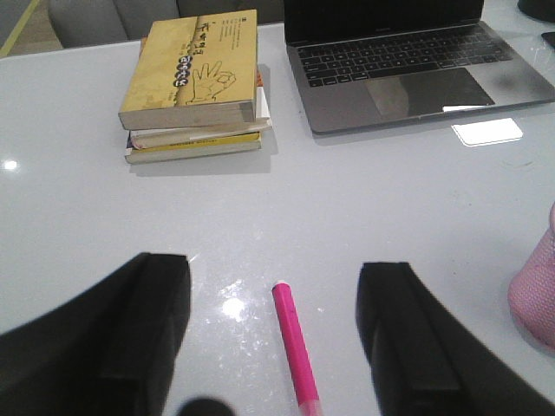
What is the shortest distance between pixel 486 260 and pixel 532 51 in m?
0.384

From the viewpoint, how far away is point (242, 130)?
1.574ft

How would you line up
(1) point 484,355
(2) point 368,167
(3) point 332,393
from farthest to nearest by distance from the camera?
(2) point 368,167, (3) point 332,393, (1) point 484,355

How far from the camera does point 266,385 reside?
1.025 ft

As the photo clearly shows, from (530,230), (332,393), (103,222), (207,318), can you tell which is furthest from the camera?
(103,222)

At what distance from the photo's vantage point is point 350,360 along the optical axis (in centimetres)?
32.1

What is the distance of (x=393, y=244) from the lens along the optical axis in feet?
1.279

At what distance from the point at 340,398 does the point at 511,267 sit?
186 mm

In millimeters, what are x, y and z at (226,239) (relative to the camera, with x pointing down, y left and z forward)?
(49, 49, 406)

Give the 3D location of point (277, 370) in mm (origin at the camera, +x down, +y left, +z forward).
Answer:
(136, 1, 319)

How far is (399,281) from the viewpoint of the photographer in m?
0.102

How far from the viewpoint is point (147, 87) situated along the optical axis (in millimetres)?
480

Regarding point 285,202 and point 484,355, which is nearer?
point 484,355

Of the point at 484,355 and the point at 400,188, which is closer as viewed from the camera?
the point at 484,355

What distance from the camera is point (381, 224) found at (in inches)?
16.02

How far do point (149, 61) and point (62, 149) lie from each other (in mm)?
148

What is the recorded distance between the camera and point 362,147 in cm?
48.3

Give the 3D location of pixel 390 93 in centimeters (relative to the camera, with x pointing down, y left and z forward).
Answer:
(-12.0, -14.1, 53.5)

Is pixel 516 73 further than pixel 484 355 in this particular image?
Yes

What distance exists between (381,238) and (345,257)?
4.0 centimetres

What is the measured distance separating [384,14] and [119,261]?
19.70 inches

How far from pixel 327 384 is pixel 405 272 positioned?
0.781 feet

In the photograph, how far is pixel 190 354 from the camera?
1.086ft
